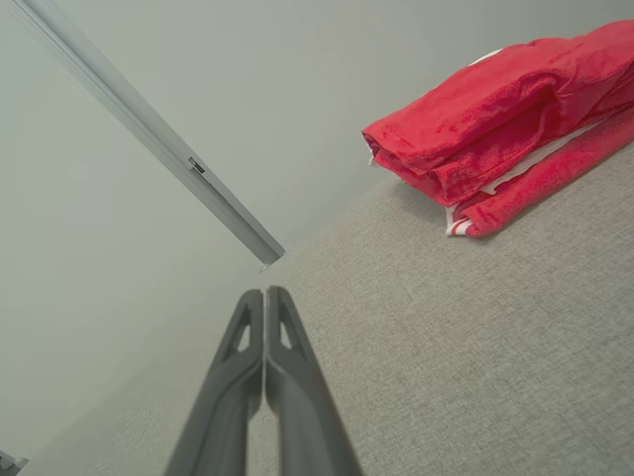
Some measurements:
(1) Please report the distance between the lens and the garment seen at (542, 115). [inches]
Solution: 10.5 in
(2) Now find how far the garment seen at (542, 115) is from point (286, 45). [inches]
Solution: 19.6 in
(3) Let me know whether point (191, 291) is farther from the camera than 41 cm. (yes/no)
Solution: Yes
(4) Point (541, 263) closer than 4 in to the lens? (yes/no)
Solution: No
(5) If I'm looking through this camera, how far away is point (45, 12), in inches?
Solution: 22.8 in
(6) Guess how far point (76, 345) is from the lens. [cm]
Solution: 83.1 cm
